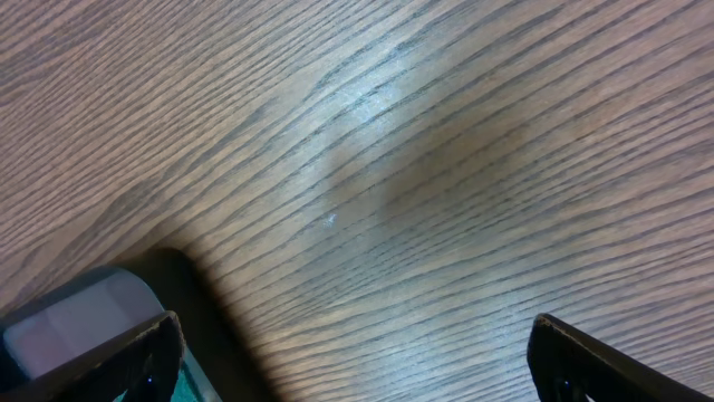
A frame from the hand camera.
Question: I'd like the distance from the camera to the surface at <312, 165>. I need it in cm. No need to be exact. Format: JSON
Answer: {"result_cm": 20}

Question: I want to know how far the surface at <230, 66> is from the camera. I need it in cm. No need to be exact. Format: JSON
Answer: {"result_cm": 19}

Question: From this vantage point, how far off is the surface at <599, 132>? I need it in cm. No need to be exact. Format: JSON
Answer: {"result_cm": 17}

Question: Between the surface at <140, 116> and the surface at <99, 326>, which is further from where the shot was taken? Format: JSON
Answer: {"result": "surface at <99, 326>"}

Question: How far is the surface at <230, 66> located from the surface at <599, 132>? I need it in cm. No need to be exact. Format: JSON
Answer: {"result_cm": 19}

